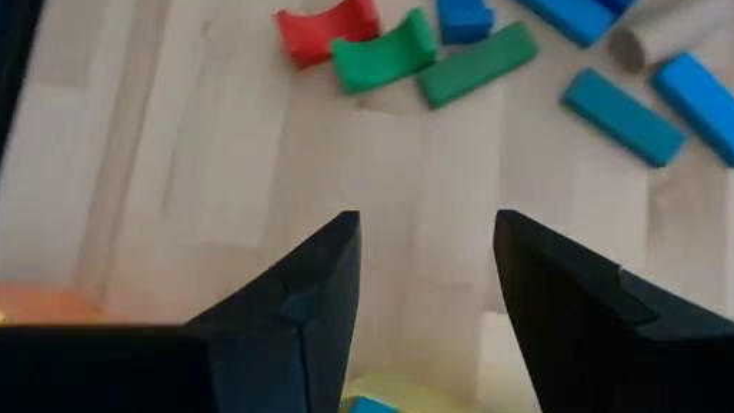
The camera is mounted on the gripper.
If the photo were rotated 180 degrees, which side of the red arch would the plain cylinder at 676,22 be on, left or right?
left
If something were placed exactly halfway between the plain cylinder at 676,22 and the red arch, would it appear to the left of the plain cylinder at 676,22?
yes
